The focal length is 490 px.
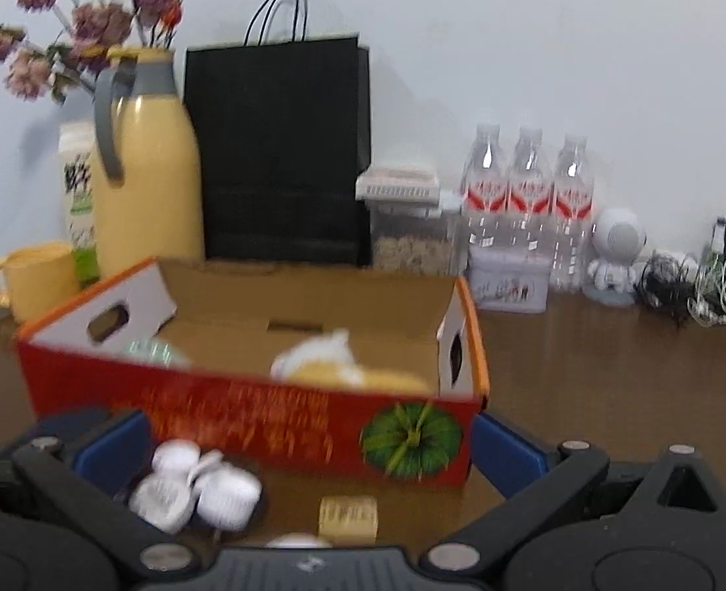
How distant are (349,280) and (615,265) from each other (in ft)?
1.35

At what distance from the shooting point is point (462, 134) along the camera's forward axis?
2.183ft

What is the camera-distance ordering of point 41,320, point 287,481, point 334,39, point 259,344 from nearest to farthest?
point 287,481 < point 41,320 < point 259,344 < point 334,39

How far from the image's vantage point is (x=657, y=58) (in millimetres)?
574

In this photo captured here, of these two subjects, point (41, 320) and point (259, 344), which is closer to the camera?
point (41, 320)

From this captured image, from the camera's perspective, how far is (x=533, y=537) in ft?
0.21

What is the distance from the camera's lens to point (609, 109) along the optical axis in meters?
0.61

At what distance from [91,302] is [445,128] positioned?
518 millimetres

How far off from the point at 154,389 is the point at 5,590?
0.26m

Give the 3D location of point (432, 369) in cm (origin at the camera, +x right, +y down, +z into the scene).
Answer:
(6.3, 6.6, 43.6)

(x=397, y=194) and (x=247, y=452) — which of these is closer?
(x=247, y=452)

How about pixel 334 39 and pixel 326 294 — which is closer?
pixel 326 294

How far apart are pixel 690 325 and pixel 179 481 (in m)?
0.63

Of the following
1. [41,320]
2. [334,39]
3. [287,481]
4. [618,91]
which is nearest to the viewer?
[287,481]

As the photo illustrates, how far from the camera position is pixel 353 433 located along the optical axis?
0.900 ft

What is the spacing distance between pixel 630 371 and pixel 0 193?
113.5 centimetres

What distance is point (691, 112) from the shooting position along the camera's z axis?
1.930 ft

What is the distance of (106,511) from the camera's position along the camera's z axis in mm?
61

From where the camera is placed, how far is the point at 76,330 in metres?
0.36

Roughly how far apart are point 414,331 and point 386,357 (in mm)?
52

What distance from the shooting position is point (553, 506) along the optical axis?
69mm

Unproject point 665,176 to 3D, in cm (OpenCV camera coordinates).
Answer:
(46.6, -17.9, 62.9)

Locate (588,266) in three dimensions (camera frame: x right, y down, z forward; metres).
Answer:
(0.331, -0.042, 0.663)
